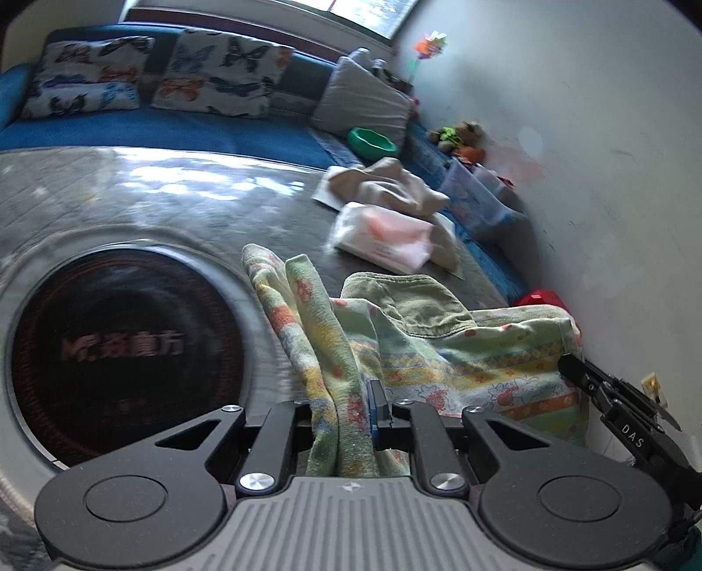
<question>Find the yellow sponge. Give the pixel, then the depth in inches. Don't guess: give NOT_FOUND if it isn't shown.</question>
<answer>NOT_FOUND</answer>
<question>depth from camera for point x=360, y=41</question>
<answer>roughly 79.5 in</answer>
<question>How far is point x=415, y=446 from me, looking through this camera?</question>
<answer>roughly 3.1 in</answer>
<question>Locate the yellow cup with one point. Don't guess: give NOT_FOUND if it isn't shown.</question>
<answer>NOT_FOUND</answer>
